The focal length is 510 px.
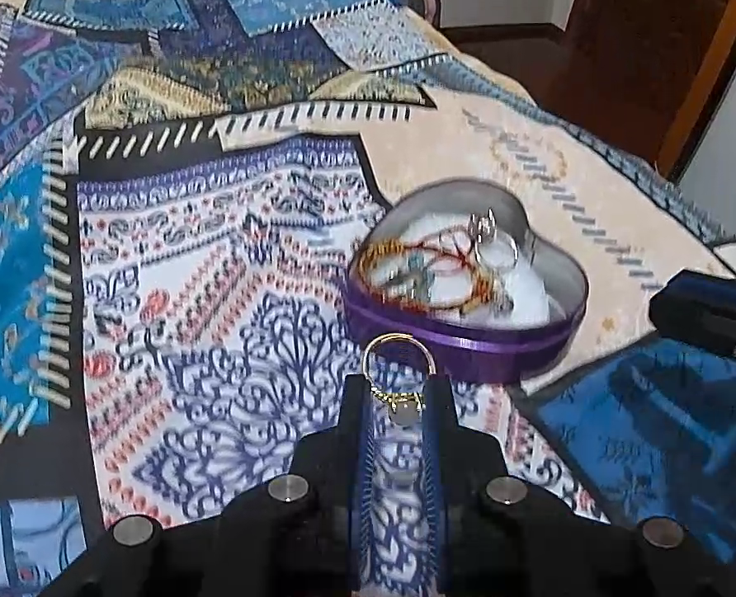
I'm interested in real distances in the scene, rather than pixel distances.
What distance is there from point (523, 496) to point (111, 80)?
32.6cm

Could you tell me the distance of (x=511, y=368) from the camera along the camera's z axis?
0.649 ft

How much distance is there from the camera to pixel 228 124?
279 millimetres

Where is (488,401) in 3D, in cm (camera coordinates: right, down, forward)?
(4.9, 4.3, 20.1)

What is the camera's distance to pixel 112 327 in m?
0.204

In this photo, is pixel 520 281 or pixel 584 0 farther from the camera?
pixel 584 0

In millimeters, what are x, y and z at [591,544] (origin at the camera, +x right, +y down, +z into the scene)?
(34, 39, 67)

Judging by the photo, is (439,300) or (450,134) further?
(450,134)

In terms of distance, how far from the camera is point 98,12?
1.913 ft

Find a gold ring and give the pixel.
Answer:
[394,356]

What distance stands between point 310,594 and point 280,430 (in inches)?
4.64

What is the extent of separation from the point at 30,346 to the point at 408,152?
0.241m

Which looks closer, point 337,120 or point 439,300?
point 439,300

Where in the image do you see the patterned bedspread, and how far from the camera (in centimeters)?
[201,310], 21.4 centimeters

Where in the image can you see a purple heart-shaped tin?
(466,342)

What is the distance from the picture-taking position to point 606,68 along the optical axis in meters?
1.786

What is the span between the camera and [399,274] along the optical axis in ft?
0.702

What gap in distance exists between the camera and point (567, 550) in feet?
0.212

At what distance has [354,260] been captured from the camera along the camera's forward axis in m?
0.208

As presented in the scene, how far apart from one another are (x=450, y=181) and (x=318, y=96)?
12.0 centimetres
